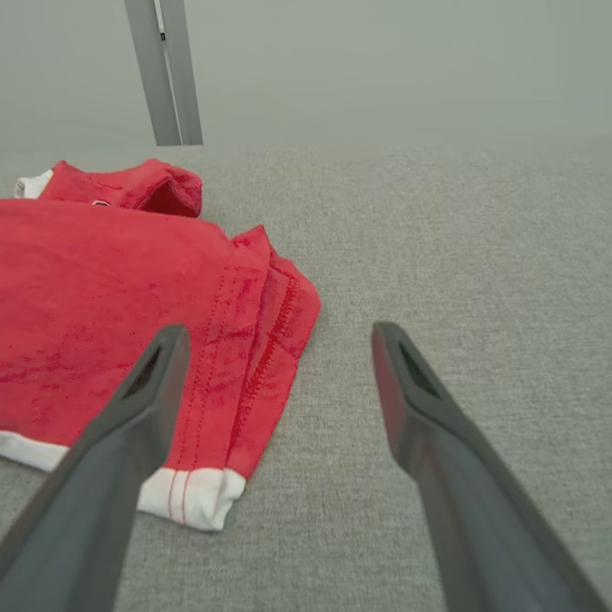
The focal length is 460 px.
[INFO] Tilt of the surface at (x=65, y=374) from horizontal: 34 deg
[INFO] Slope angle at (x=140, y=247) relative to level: 14 deg
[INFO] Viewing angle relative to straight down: 48 deg
